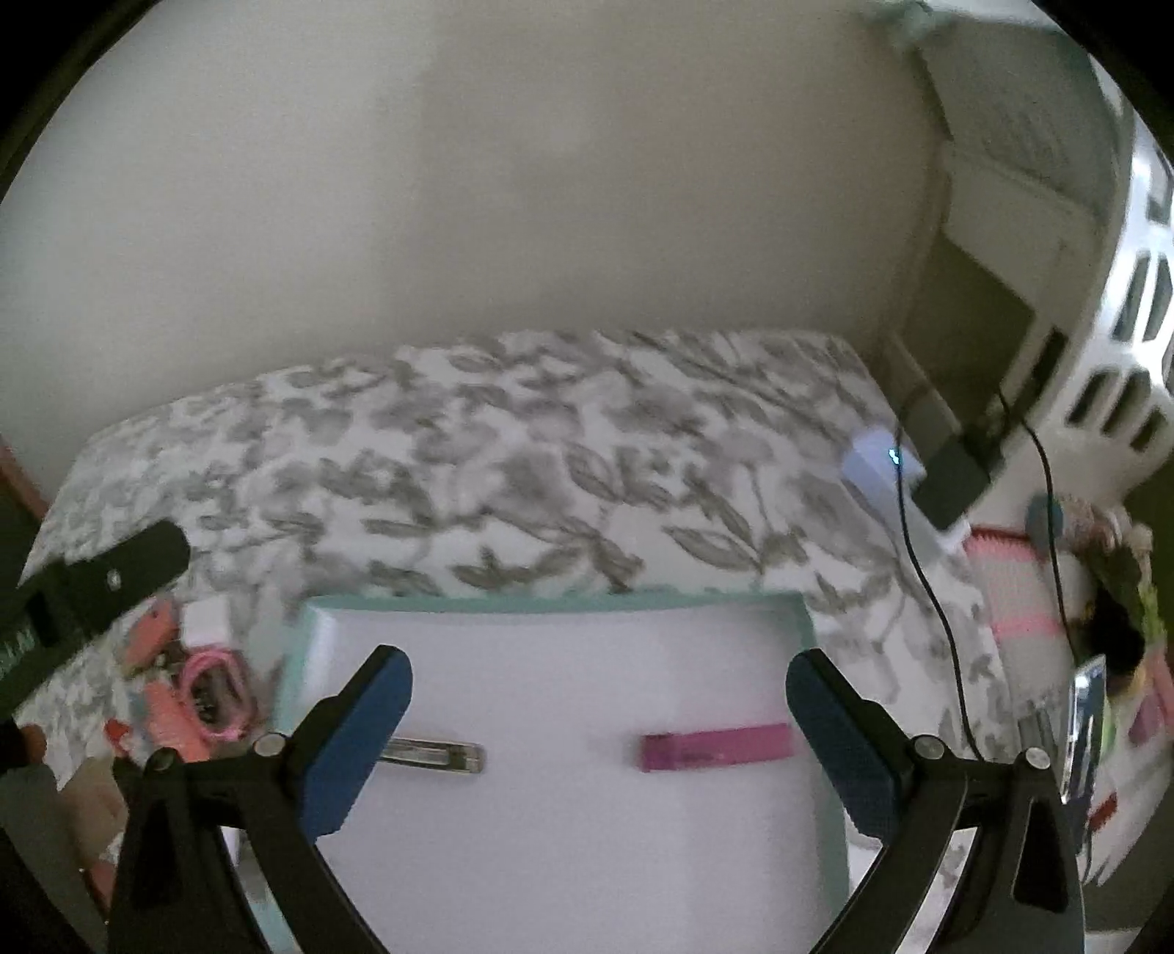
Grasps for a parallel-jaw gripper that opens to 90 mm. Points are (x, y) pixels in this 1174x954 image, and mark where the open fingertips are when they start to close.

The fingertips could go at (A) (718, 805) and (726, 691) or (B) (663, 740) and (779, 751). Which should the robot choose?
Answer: A

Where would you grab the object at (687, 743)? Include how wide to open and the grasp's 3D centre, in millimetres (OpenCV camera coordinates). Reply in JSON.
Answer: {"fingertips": [[719, 711], [724, 785]], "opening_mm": 41, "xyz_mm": [66, 120, 207]}

